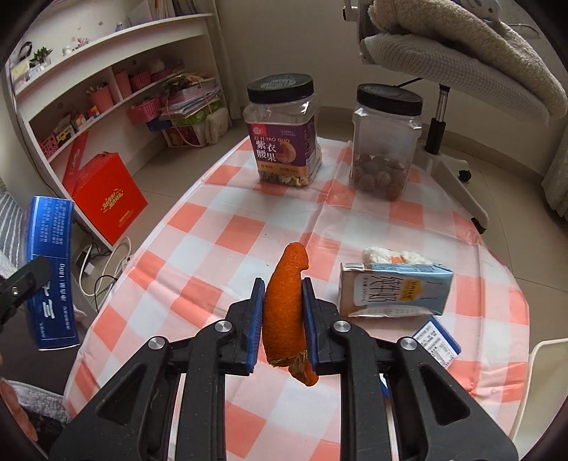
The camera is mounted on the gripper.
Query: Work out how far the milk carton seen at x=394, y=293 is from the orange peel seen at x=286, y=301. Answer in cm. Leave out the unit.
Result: 14
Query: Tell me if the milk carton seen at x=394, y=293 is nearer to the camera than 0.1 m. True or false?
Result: false
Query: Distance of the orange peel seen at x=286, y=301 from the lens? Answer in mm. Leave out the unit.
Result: 105
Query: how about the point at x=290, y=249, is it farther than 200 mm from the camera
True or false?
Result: false
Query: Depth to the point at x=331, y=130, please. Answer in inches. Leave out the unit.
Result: 40
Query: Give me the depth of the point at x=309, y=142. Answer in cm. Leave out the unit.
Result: 29
